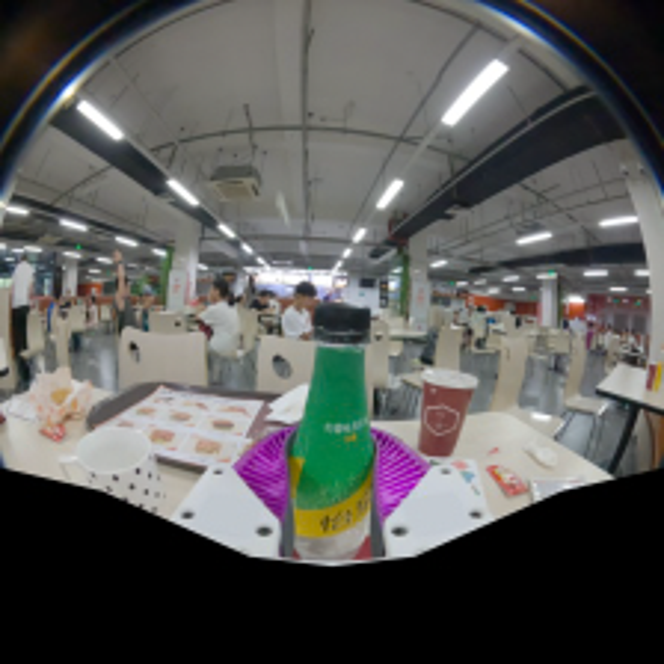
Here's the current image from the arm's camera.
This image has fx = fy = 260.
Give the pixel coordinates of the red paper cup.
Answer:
(449, 410)
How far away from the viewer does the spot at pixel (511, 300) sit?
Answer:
6.74 meters.
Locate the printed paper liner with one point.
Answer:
(185, 434)
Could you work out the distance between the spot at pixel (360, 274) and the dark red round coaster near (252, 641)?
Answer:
Can't see any dark red round coaster.
